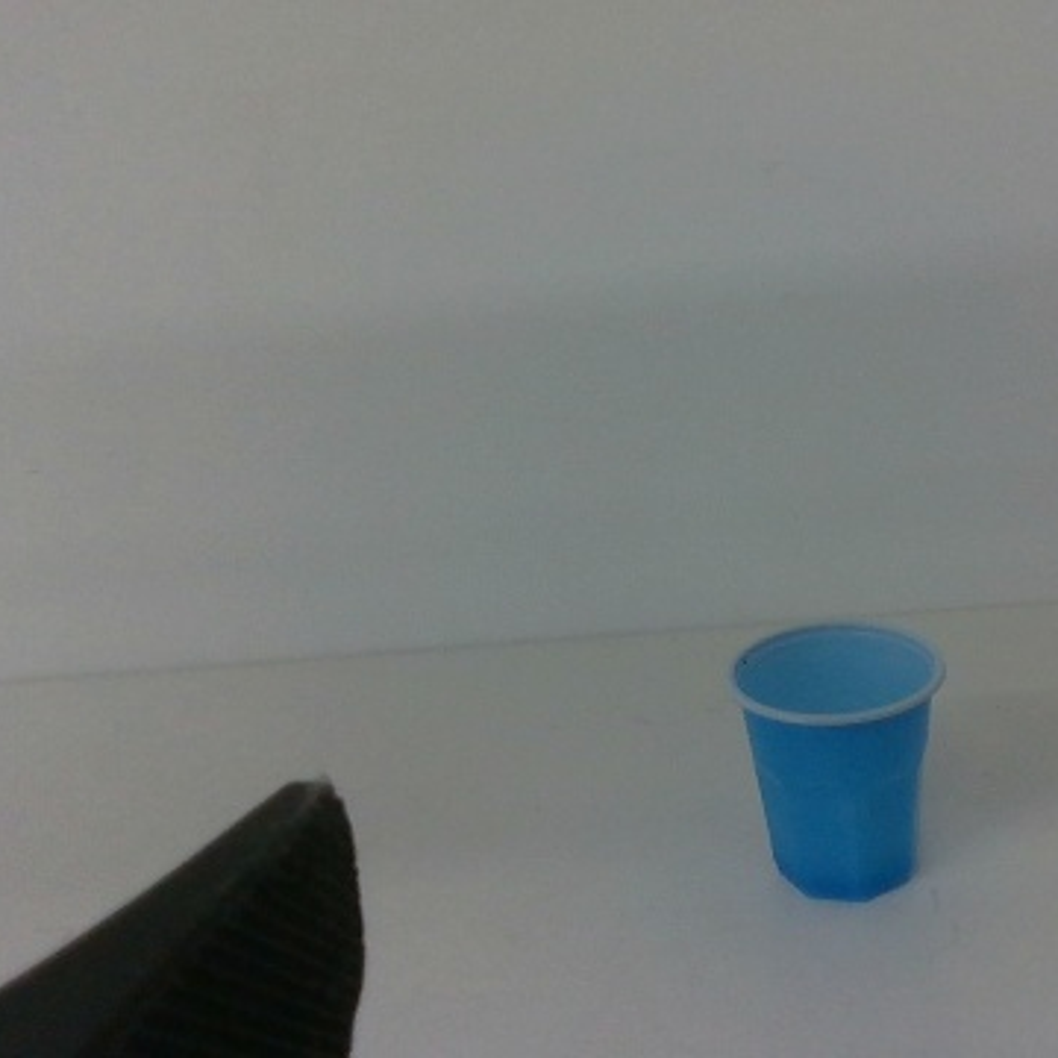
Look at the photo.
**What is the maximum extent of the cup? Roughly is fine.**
approximately 9 cm

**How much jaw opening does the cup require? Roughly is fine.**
approximately 5 cm

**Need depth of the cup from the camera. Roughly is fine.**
approximately 41 cm

